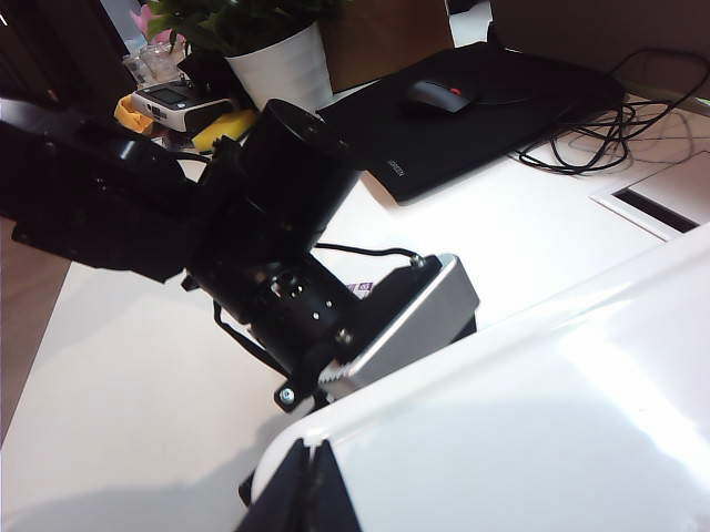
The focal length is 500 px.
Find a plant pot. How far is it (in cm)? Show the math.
Position in the image: (286, 71)
Endpoints: (248, 92), (325, 62)
Span in the image = sqrt((325 - 248)^2 + (92 - 62)^2) = 83 px
Actual span ≈ 13.5 cm
Distance = focal length * actual span / span in the image = 500 * 13.5 / 83 = 81.3 cm
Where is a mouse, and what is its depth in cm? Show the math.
Position in the image: (427, 94)
Endpoints: (404, 95), (474, 98)
Span in the image = sqrt((474 - 404)^2 + (98 - 95)^2) = 70 px
Actual span ≈ 9.3 cm
Distance = focal length * actual span / span in the image = 500 * 9.3 / 70 = 66.4 cm
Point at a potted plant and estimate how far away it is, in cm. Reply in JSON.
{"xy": [267, 39], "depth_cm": 77.5}
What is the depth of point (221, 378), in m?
0.415
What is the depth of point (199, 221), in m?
0.263
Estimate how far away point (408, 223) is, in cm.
51.4
